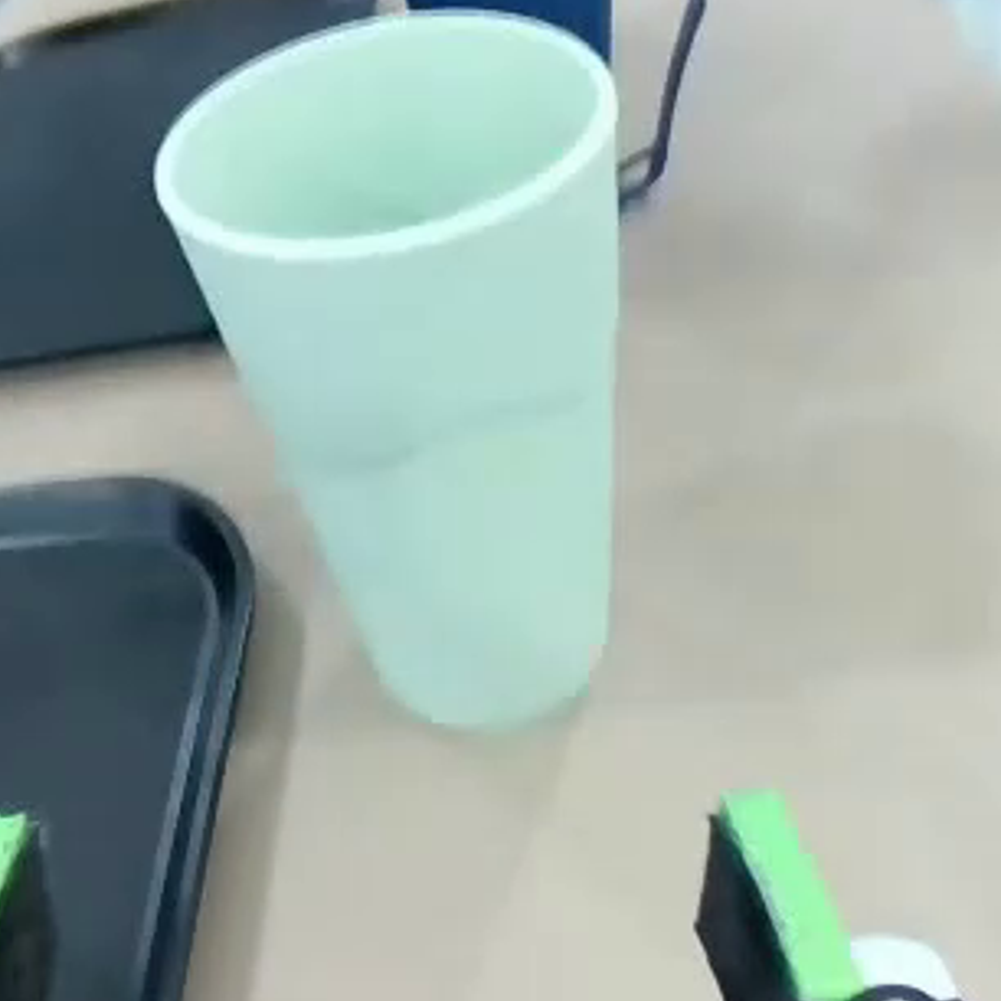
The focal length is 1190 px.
Input: Tell me how wide the green tumbler near (430, 423) is. Round it. Tell me briefly.
Output: Something like 7 centimetres.
Input: Where along the depth axis is the green tumbler near (430, 423), counting from the camera? Round it. Tell me briefly.
Output: 21 centimetres or so.
